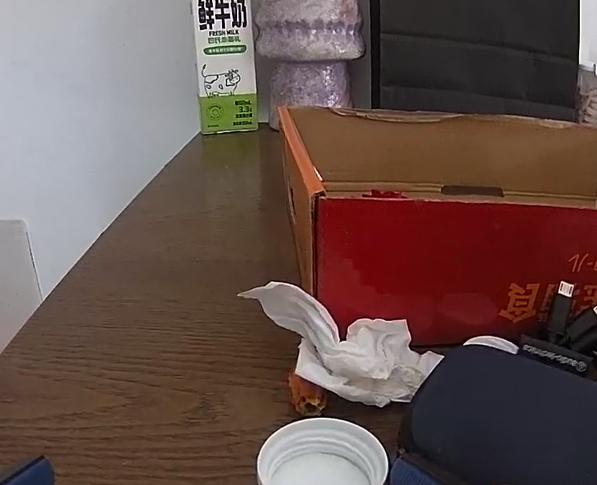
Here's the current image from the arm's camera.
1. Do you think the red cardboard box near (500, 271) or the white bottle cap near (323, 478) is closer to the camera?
Between the red cardboard box near (500, 271) and the white bottle cap near (323, 478), the one closer to the camera is the white bottle cap.
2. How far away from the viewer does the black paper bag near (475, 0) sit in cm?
The camera sees the black paper bag near (475, 0) at a depth of 57.6 centimeters.
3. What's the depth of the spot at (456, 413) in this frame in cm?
From the viewpoint of this photo, the spot at (456, 413) is 15.7 centimeters away.
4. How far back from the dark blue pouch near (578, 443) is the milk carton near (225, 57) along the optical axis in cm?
The distance from the camera to the milk carton near (225, 57) minus the distance to the dark blue pouch near (578, 443) comes out to 49.4 centimeters.
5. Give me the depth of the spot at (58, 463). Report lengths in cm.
The distance between the lens and the spot at (58, 463) is 16.8 centimeters.
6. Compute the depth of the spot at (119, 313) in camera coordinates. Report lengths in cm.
The z-distance from the camera to the spot at (119, 313) is 26.7 centimeters.
